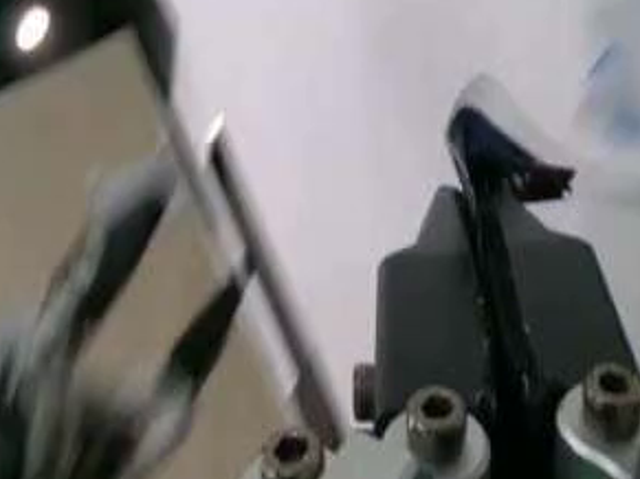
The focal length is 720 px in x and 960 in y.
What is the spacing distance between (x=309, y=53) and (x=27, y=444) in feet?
1.746

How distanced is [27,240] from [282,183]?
1.660 metres

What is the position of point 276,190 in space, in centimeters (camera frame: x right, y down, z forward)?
(-5.6, -5.2, 97.8)

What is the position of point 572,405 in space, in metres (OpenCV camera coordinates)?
(0.034, 0.017, 0.093)

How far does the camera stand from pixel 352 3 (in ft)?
2.286

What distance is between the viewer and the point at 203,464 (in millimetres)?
2136

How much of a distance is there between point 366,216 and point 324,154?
0.283 ft

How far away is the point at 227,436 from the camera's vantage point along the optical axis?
220.8 centimetres

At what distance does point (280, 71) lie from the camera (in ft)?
2.874

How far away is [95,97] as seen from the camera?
258.2 cm

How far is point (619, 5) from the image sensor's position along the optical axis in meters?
0.429

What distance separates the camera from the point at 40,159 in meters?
2.472

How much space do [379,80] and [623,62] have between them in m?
0.288

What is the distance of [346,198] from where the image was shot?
2.677 feet

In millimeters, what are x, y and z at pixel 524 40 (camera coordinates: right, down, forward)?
(151, -110, 510)

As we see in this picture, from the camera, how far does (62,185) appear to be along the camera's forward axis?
2.452 meters
